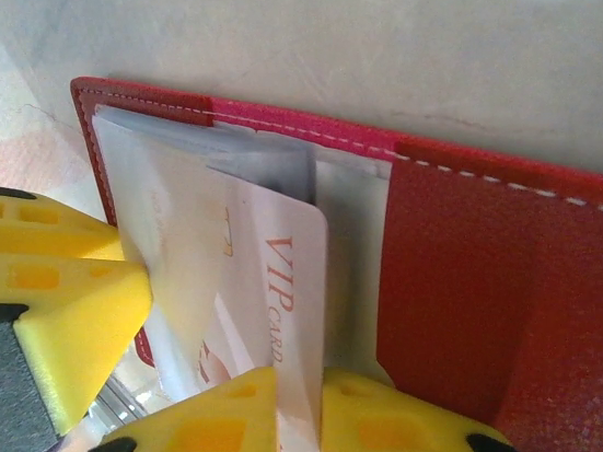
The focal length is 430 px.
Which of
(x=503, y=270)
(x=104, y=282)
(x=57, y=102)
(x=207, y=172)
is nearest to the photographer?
(x=503, y=270)

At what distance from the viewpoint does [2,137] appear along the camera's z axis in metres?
0.203

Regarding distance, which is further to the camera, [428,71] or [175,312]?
[175,312]

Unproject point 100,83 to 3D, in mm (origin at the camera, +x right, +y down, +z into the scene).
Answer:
(-52, -37, 109)

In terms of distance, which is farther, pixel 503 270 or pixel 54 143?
pixel 54 143

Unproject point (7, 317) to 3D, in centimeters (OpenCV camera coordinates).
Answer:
(-5.6, 1.7, 8.0)

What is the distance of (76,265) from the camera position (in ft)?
0.335

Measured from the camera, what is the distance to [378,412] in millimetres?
70

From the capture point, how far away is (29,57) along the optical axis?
145mm

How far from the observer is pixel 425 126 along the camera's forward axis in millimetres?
61

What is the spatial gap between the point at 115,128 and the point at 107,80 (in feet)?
0.065

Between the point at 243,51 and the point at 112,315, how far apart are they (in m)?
0.069

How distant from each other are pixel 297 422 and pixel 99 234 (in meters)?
0.077

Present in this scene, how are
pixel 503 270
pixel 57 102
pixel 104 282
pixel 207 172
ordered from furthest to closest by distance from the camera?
pixel 57 102 > pixel 104 282 > pixel 207 172 > pixel 503 270

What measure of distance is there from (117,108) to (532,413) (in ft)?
0.351

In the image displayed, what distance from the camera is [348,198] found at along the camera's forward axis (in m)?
0.071

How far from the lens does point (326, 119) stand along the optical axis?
0.069 meters

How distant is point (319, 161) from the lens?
72 millimetres

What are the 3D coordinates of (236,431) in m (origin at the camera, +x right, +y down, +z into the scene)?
(-0.010, 0.033, 0.068)

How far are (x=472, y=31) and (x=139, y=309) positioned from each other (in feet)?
0.326

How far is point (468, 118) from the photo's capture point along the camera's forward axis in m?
0.056

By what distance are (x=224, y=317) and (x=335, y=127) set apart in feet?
0.167

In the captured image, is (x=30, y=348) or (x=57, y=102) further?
(x=57, y=102)
